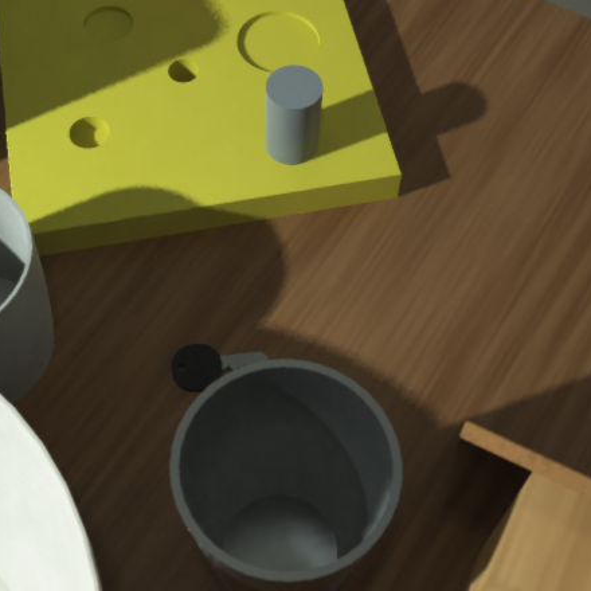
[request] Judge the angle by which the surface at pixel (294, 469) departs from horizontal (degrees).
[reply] 84°.
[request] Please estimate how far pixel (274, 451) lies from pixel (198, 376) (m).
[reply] 0.072 m.
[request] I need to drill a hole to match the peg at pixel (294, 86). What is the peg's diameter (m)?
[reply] 0.026 m.
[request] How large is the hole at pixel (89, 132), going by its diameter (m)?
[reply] 0.020 m.
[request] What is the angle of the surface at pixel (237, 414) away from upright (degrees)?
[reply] 6°.
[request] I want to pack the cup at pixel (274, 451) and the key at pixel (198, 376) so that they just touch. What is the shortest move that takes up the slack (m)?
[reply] 0.052 m.
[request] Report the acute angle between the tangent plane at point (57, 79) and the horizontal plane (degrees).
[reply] 0°.
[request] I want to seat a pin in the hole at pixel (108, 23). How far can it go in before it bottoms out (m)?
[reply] 0.004 m.
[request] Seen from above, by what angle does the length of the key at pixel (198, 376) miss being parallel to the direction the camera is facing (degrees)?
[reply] 87°.
